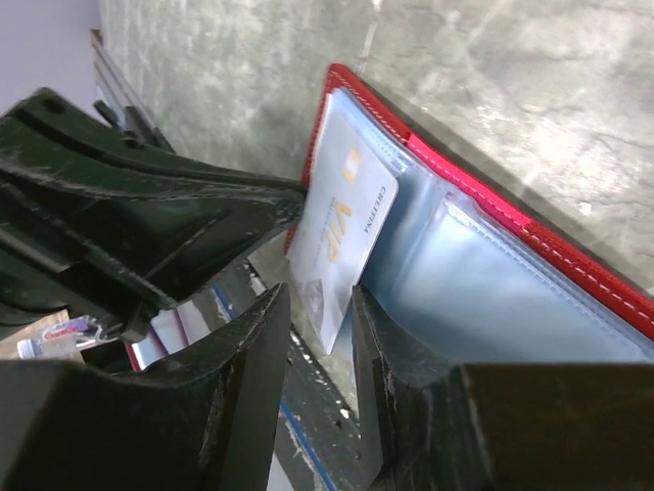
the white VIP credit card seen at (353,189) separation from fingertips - 4.0 cm
